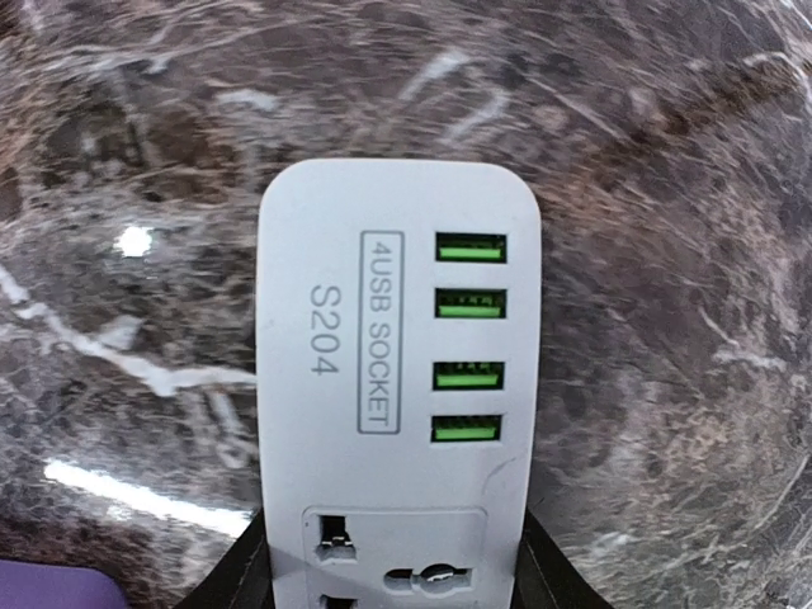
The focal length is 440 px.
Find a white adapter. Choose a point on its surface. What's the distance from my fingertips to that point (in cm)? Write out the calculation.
Where the fingertips would meet: at (395, 526), depth: about 9.4 cm
White adapter: at (399, 273), depth: about 6.7 cm
Forward = object depth - fingertip depth = 6.7 - 9.4 = -2.7 cm
Right of the fingertips: about 0.0 cm
Down from the fingertips: about -5.7 cm
Distance = sqrt(forward^2 + right^2 + down^2) = sqrt((-2.7)^2 + 0.0^2 + (-5.7)^2) = 6.3 cm
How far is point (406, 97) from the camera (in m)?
0.102
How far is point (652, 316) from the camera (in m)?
0.111
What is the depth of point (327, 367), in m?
0.066
